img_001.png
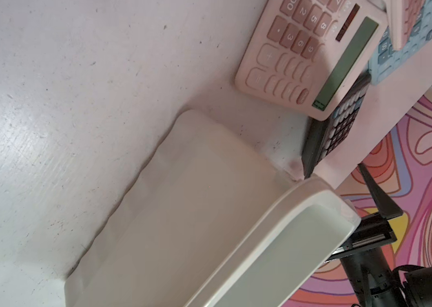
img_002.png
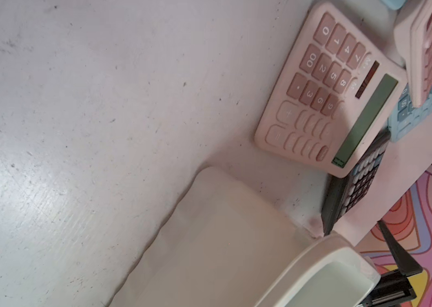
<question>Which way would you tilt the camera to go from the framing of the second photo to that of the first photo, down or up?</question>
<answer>Down.</answer>
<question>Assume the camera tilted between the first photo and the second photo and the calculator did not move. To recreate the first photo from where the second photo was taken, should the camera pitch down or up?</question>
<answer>Down.</answer>
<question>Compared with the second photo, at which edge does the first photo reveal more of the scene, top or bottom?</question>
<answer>Bottom.</answer>
